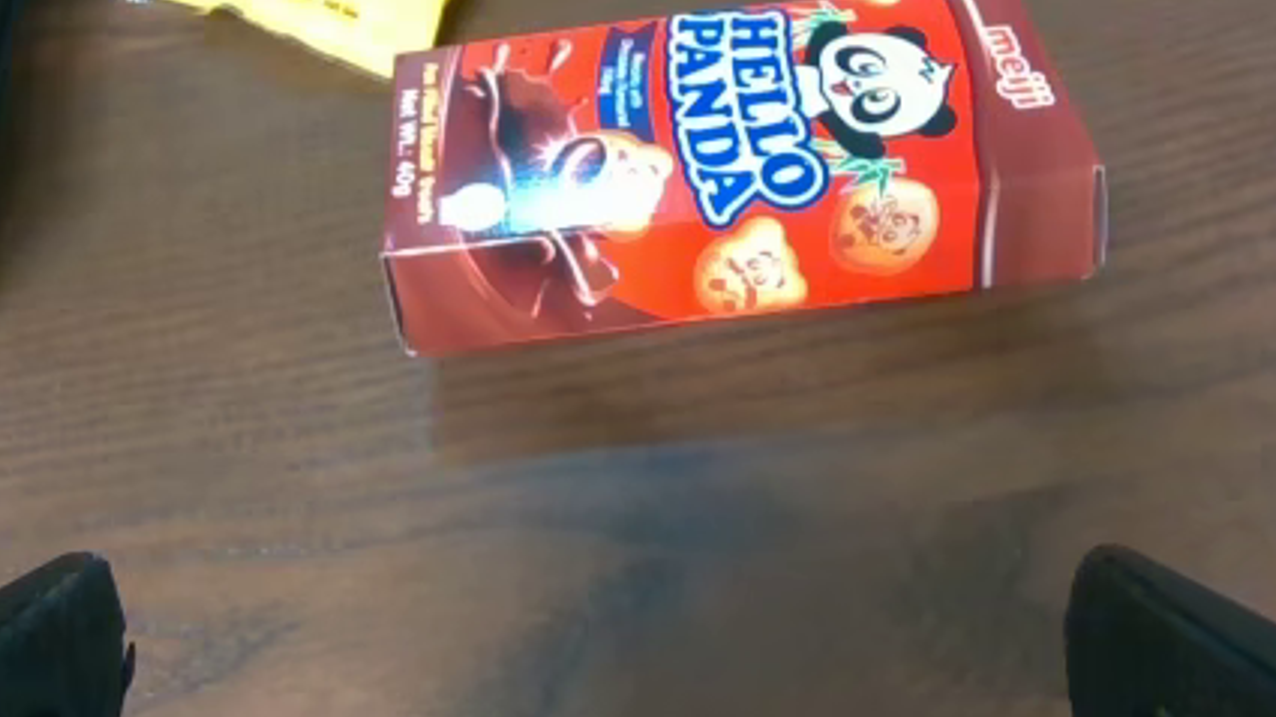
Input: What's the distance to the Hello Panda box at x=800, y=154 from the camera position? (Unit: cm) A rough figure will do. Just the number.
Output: 19
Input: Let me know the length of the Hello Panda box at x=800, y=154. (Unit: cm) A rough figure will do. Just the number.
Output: 14
